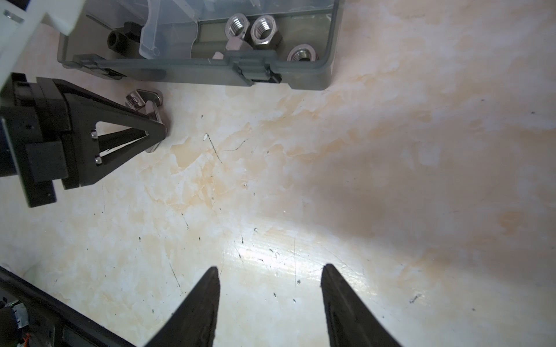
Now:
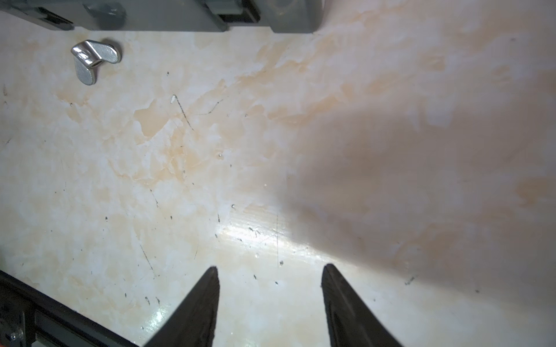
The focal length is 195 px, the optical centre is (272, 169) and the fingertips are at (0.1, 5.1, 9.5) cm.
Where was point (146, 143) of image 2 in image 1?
[180, 173]
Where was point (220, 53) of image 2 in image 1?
[247, 101]
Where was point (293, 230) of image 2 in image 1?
[309, 252]
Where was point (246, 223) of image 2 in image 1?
[266, 245]
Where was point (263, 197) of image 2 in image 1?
[282, 221]
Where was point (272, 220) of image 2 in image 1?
[290, 243]
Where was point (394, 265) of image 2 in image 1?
[399, 284]
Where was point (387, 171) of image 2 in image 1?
[389, 202]
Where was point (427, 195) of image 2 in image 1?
[424, 223]
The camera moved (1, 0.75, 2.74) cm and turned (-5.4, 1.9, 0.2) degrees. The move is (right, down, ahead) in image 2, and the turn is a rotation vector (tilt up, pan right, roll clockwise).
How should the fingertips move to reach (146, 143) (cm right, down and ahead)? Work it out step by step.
Match in image 1: (180, 173)
Lens distortion: small
With the camera's turn undone = (180, 173) rotated by (5.4, -1.9, -0.2) degrees = (172, 155)
Shift in x = 172 - 146 = 26 px
Pixels from centre = 172 - 272 = -100 px
Depth = (focal length * move right - pixels from centre * move ahead) / shift = (195 * 1 - (-100) * 2.74) / 26 = (195 - (-274)) / 26 = 469 / 26 = 18.0 cm
Right of the camera ~ -11.7 cm
Down from the camera ~ -2.2 cm
From the fingertips = (right, down, depth) - fingertips = (-11.7, -2.2, 18.0) - (0.1, 5.1, 9.5) = (-11.8, -7.3, 8.5) cm
Between the fingers? no
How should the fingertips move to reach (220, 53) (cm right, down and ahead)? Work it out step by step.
Match in image 1: (247, 101)
Lens distortion: small
With the camera's turn undone = (247, 101) rotated by (5.4, -1.9, -0.2) degrees = (239, 79)
Shift in y = 79 - 53 = 26 px
Pixels from centre = 79 - 169 = -90 px
Depth = (focal length * move down - pixels from centre * move ahead) / shift = (195 * 0.75 - (-90) * 2.74) / 26 = (146.25 - (-246.6)) / 26 = 392.85 / 26 = 15.1 cm
Right of the camera ~ -4.0 cm
Down from the camera ~ -8.4 cm
From the fingertips = (right, down, depth) - fingertips = (-4.0, -8.4, 15.1) - (0.1, 5.1, 9.5) = (-4.1, -13.5, 5.6) cm
Between the fingers? no
